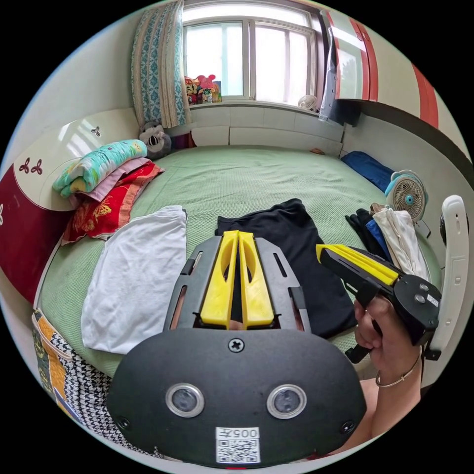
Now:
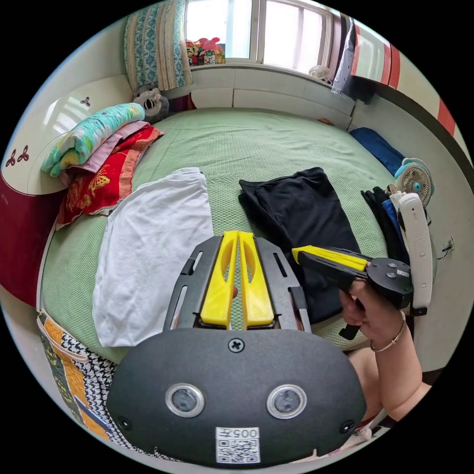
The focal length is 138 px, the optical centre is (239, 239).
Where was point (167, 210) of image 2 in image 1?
[151, 241]
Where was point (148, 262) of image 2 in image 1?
[130, 283]
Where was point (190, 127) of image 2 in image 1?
[188, 165]
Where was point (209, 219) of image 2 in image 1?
[182, 251]
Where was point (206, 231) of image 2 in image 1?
[179, 261]
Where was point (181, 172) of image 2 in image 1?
[166, 209]
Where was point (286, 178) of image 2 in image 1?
[262, 212]
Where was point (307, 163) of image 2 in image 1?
[288, 195]
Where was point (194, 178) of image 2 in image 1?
[175, 215]
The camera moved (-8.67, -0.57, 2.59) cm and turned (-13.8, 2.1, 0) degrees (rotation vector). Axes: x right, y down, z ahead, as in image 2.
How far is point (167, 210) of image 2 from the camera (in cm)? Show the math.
In image 1: (151, 241)
Lens distortion: too large to triangulate
Estimated depth ~ 29.2 cm
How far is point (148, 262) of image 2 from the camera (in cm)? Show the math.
In image 1: (130, 283)
Lens distortion: too large to triangulate
Estimated depth ~ 24.3 cm
